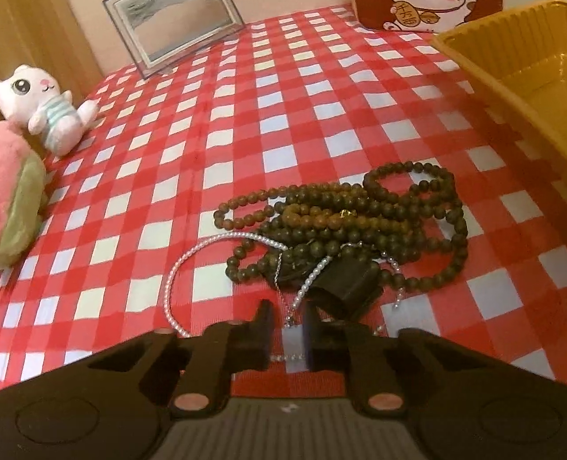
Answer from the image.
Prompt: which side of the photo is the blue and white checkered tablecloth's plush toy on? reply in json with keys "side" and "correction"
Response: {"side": "left", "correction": "the checkered cloth is red and white, not blue and white"}

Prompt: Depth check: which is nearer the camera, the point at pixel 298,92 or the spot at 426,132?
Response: the spot at 426,132

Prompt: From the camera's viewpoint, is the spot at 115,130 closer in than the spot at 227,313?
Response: no

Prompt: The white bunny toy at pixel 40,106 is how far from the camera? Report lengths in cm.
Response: ~33.6 centimetres

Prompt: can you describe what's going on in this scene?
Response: a black gripper is reaching over a table with a checkered cloth, where a tangle of dark beaded strands and a thin string of pale beads lies in a pile. there are soft toys over on the left, a framed item near the back, and part of a yellow container on the right.

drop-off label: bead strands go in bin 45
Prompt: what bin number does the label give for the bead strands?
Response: bin 45

